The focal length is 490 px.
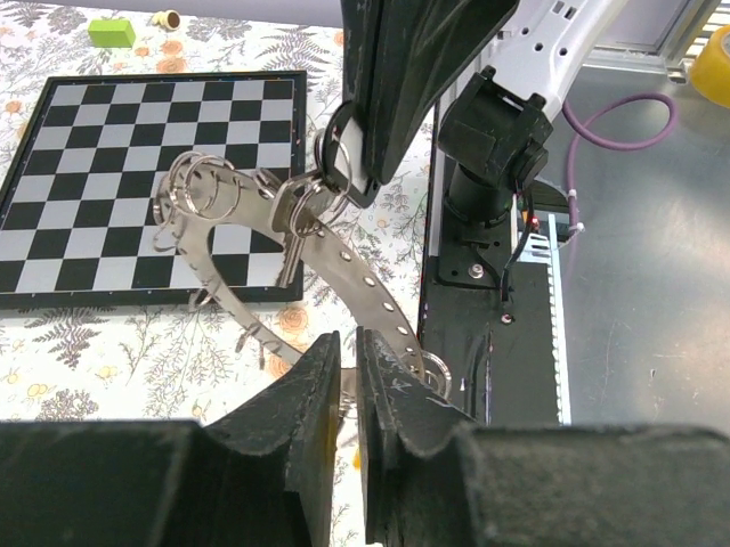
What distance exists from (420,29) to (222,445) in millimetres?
117

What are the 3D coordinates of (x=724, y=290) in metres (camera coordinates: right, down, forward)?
(0.350, 0.016, 0.482)

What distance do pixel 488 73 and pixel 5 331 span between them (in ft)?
1.583

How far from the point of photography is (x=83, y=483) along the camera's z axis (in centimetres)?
3.0

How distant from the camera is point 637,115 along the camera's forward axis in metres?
0.604

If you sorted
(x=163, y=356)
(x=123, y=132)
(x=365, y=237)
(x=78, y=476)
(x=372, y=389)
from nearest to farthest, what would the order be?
(x=78, y=476) → (x=372, y=389) → (x=163, y=356) → (x=365, y=237) → (x=123, y=132)

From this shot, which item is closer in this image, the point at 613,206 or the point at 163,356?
the point at 163,356

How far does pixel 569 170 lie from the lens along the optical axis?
0.548 m

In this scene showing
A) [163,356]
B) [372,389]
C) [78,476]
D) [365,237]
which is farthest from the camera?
[365,237]

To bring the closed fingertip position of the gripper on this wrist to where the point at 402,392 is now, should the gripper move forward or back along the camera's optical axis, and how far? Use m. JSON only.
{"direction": "back", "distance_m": 0.057}

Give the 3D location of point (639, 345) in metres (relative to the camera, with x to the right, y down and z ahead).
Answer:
(0.249, 0.066, 0.449)

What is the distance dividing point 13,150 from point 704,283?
0.759 metres

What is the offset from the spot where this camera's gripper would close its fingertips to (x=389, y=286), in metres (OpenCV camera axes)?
(0.029, -0.008, 0.326)

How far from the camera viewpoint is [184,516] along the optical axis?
0.034 m

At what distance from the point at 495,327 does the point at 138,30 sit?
624 millimetres

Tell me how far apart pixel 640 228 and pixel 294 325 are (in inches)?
14.59

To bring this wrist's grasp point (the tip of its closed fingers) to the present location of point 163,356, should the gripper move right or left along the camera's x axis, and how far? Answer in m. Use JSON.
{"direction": "left", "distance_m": 0.174}

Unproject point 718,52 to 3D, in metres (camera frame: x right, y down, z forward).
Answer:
(0.426, -0.267, 0.600)

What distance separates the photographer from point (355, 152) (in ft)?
0.462

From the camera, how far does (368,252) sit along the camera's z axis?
0.496 meters

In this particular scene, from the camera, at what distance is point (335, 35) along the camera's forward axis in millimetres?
673

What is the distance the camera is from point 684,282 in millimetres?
486

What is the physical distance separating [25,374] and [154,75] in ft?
1.237

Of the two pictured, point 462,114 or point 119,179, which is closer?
point 462,114

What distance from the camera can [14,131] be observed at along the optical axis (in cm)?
56.9

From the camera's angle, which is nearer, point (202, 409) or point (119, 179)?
point (202, 409)

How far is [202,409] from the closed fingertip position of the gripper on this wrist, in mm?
307
